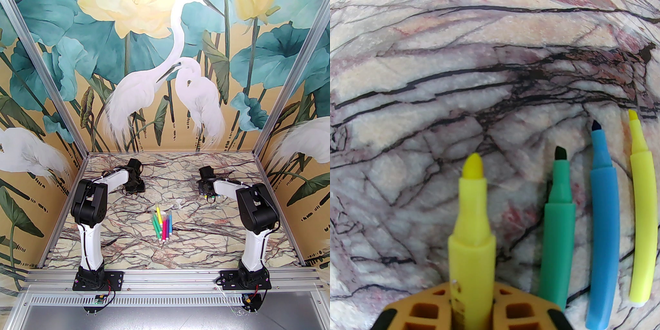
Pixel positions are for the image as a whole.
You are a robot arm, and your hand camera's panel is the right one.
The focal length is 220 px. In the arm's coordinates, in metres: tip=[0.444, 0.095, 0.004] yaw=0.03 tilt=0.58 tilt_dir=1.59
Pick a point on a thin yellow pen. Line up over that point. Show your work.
Thin yellow pen: pixel (642, 213)
Spot straight below the gripper: (478, 274)
Offset right in the picture ~ 0.092 m
Offset up in the picture ~ 0.022 m
Picture right, in the arm's axes = (cos(yaw), sin(yaw)) = (cos(0.03), sin(0.03)) = (1.000, 0.030)
Picture up, in the arm's axes = (-sin(yaw), cos(yaw)) = (-0.030, 1.000)
Move = offset right * picture right + offset up * picture up = 0.092 * (1.000, 0.030) + 0.022 * (-0.030, 1.000) = (0.091, 0.025) m
New position = tip + move = (0.444, 0.095) + (0.091, 0.025) = (0.535, 0.120) m
Length of the move = sqrt(0.091**2 + 0.025**2) = 0.094 m
Lined up already (within 0.02 m)? 0.094 >= 0.02, so no
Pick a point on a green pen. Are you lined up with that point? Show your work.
Green pen: pixel (558, 221)
Spot straight below the gripper: (478, 274)
Offset right in the picture ~ 0.035 m
Offset up in the picture ~ 0.024 m
Picture right, in the arm's axes = (cos(yaw), sin(yaw)) = (cos(0.03), sin(0.03)) = (1.000, 0.030)
Picture up, in the arm's axes = (-sin(yaw), cos(yaw)) = (-0.030, 1.000)
Move = offset right * picture right + offset up * picture up = 0.035 * (1.000, 0.030) + 0.024 * (-0.030, 1.000) = (0.034, 0.025) m
New position = tip + move = (0.444, 0.095) + (0.034, 0.025) = (0.478, 0.120) m
Length of the move = sqrt(0.034**2 + 0.025**2) = 0.042 m
Lined up (within 0.02 m)? 0.042 >= 0.02, so no
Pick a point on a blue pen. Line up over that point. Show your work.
Blue pen: pixel (602, 225)
Spot straight below the gripper: (478, 274)
Offset right in the picture ~ 0.060 m
Offset up in the picture ~ 0.020 m
Picture right, in the arm's axes = (cos(yaw), sin(yaw)) = (cos(0.03), sin(0.03)) = (1.000, 0.030)
Picture up, in the arm's axes = (-sin(yaw), cos(yaw)) = (-0.030, 1.000)
Move = offset right * picture right + offset up * picture up = 0.060 * (1.000, 0.030) + 0.020 * (-0.030, 1.000) = (0.059, 0.022) m
New position = tip + move = (0.444, 0.095) + (0.059, 0.022) = (0.503, 0.117) m
Length of the move = sqrt(0.059**2 + 0.022**2) = 0.063 m
Lined up already (within 0.02 m)? 0.063 >= 0.02, so no
